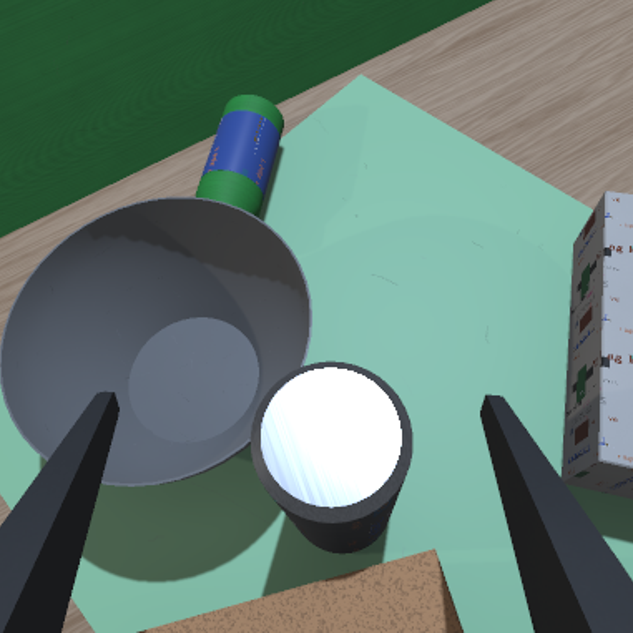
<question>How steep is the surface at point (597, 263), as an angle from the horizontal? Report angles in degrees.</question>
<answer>88</answer>
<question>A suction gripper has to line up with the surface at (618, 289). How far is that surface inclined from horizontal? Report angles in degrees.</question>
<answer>0</answer>
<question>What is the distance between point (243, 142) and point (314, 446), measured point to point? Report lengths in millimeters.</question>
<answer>244</answer>
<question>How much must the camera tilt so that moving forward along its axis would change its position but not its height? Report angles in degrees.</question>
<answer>63</answer>
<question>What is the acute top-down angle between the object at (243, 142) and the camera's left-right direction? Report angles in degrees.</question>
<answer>80</answer>
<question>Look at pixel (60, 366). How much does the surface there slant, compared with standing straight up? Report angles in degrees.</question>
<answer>27</answer>
